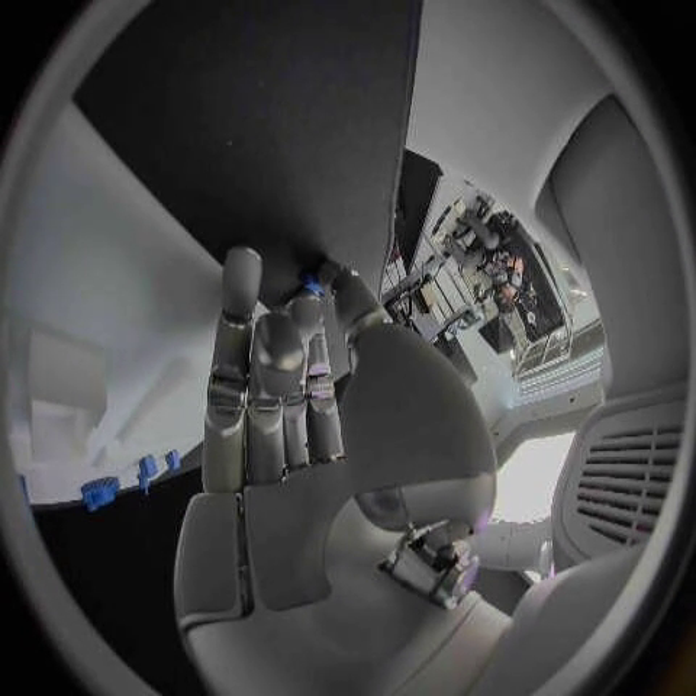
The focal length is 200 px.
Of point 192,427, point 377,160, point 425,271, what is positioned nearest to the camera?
point 377,160

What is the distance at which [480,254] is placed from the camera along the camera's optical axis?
1.767 m

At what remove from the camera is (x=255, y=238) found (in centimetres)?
7.5

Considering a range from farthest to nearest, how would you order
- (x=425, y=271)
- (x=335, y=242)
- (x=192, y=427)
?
(x=425, y=271) → (x=192, y=427) → (x=335, y=242)

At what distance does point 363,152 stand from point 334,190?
19mm

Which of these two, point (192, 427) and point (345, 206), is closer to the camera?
point (345, 206)

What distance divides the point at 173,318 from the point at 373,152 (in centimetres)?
10.8

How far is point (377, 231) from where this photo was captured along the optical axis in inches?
4.85

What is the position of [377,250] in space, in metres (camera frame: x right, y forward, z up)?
(0.028, 0.143, 0.061)

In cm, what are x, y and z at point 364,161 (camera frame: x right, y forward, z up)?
(1.0, 7.2, 6.7)

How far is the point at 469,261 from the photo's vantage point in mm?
1831

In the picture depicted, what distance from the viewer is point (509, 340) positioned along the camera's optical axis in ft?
6.967

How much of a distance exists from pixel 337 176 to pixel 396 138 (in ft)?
0.106

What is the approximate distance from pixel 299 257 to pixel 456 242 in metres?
2.439

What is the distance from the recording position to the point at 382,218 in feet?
0.371

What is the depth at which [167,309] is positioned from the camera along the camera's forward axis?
6.2cm

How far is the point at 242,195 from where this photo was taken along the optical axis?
5.7cm

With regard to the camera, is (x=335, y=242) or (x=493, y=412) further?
(x=493, y=412)

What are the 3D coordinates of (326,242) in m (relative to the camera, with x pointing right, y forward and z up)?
(-0.008, 0.105, 0.048)

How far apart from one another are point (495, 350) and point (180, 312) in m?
3.245

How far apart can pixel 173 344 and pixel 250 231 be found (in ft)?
0.205

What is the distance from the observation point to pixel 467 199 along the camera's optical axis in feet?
5.370
